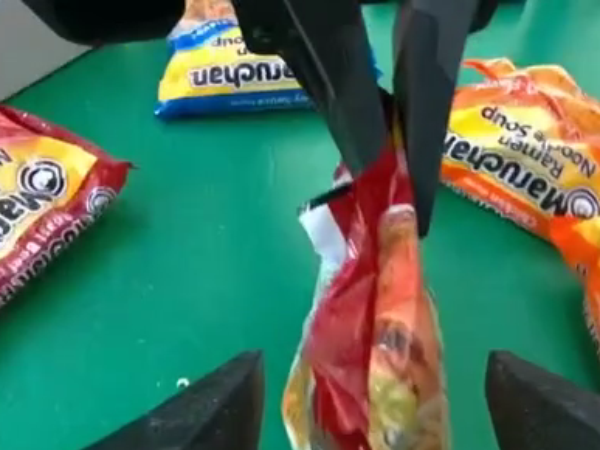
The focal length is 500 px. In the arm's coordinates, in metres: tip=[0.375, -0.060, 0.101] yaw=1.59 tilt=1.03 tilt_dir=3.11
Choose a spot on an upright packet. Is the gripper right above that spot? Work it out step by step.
Upright packet: at (374, 366)
Where the gripper would land: (377, 371)
Gap right in the picture ≈ -0.002 m
Gap up in the picture ≈ -0.007 m
Picture right, in the arm's axes = (cos(yaw), sin(yaw)) = (cos(1.59), sin(1.59)) = (-0.019, 1.000)
Picture up, in the arm's axes = (-sin(yaw), cos(yaw)) = (-1.000, -0.019)
Move = gap right × picture right + gap up × picture up = -0.002 × (-0.019, 1.000) + (-0.007) × (-1.000, -0.019) = (0.007, -0.002) m
Target = tip + move = (0.375, -0.060) + (0.007, -0.002) = (0.382, -0.062) m
Length of the move = √(0.007² + (-0.002)²) = 0.007 m
Lined up (within 0.02 m)? 0.007 < 0.02, so yes
